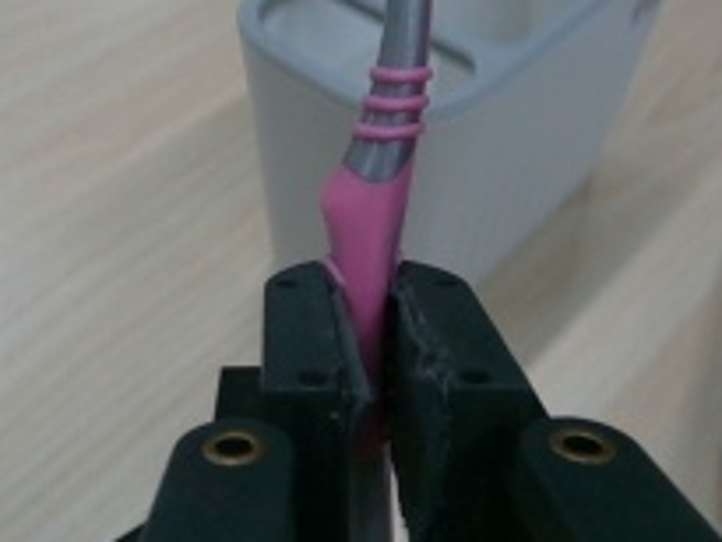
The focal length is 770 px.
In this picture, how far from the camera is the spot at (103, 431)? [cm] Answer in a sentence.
The spot at (103, 431) sits 25.2 cm from the camera.
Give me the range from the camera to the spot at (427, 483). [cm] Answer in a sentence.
The spot at (427, 483) appears at a camera distance of 7.9 cm.
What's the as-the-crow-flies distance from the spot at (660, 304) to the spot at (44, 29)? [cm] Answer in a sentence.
The real-world distance between the spot at (660, 304) and the spot at (44, 29) is approximately 32.7 cm.
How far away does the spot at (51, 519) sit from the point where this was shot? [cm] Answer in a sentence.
From the viewpoint of this photo, the spot at (51, 519) is 23.3 cm away.
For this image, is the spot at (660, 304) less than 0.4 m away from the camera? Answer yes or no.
Yes.
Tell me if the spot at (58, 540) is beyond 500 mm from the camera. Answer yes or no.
No.
